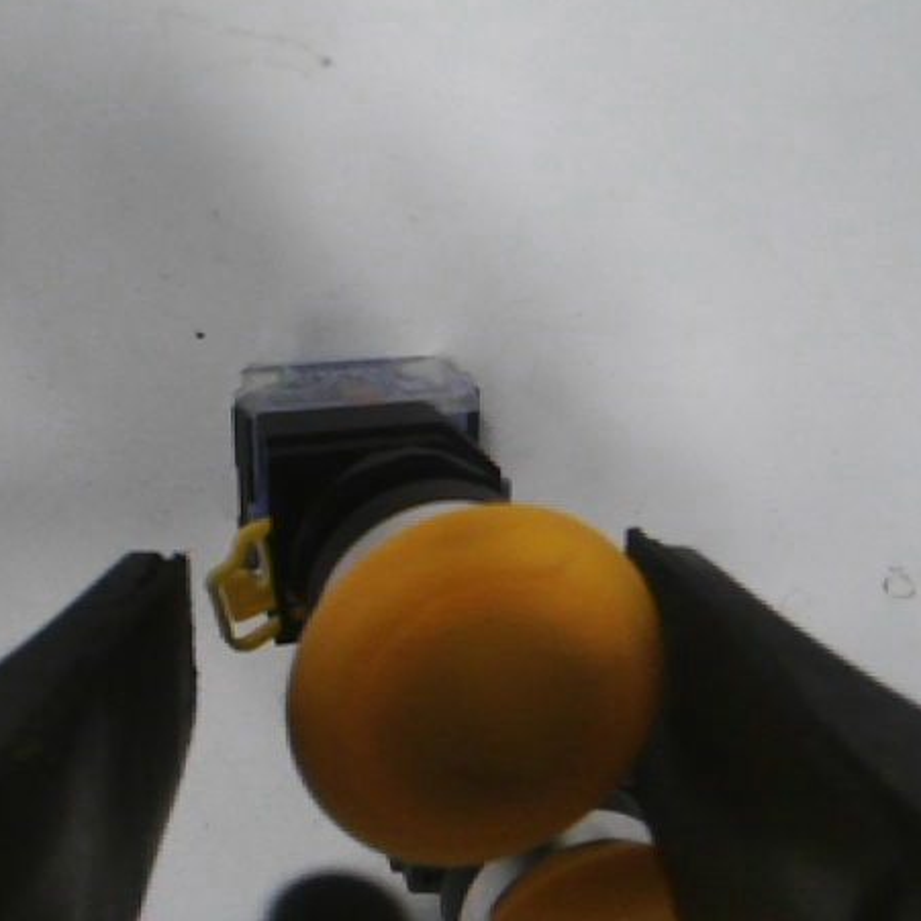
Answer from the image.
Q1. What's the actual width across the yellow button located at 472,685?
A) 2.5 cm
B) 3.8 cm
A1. B

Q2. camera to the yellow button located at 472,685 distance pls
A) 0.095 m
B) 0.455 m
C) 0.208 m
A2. A

